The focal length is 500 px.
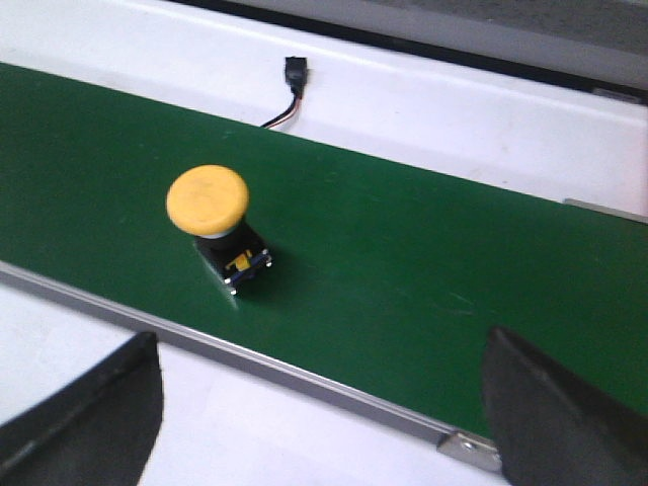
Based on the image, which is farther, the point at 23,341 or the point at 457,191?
the point at 23,341

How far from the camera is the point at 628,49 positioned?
386mm

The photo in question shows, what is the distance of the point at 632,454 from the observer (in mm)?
66

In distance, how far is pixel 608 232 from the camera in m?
0.296

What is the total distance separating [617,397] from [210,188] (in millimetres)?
225

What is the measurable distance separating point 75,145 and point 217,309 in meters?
0.164

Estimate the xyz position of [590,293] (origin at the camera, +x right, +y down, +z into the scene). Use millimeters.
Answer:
(150, 34, 279)

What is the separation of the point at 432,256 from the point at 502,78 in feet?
0.786

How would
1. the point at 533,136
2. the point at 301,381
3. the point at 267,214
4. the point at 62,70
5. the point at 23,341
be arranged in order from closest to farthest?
the point at 301,381 < the point at 267,214 < the point at 23,341 < the point at 533,136 < the point at 62,70

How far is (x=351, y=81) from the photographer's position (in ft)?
1.509

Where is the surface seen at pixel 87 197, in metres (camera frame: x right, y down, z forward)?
(-0.150, -0.022, 0.324)

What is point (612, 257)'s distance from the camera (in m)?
0.288

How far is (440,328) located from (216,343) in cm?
12.4

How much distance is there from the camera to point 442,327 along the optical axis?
274 mm

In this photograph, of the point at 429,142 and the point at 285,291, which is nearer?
the point at 285,291

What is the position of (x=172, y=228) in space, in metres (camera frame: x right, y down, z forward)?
(-0.092, -0.002, 0.311)

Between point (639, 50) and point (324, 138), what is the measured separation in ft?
0.824

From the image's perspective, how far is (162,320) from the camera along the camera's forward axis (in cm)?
28.3

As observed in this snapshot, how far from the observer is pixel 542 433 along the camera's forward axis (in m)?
0.088

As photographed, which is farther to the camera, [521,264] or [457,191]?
[457,191]

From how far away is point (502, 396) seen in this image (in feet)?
0.338

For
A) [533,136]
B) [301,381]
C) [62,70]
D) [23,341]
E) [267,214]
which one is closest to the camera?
[301,381]

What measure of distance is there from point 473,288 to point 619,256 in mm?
86
